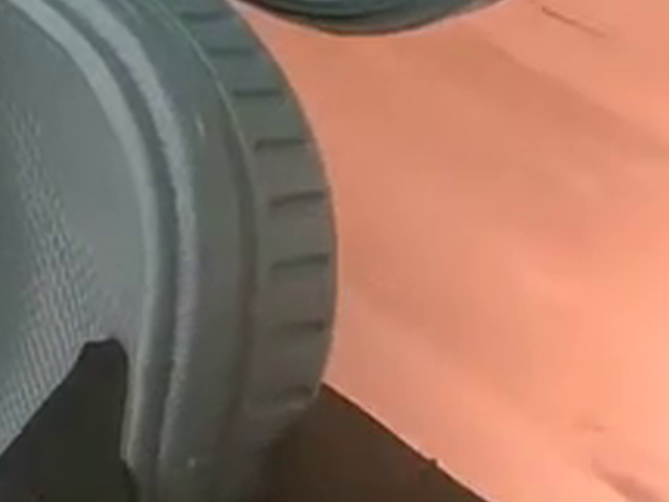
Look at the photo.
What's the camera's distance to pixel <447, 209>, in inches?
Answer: Approximately 12.3in.
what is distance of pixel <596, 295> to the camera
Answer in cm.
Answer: The camera is 29.6cm from pixel <596, 295>.
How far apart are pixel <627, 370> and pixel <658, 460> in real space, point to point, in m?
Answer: approx 0.026m
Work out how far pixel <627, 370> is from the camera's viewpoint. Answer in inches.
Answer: Its depth is about 11.7in.
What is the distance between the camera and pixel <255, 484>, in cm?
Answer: 9.0cm, roughly.
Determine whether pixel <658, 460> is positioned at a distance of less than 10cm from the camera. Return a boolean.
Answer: False
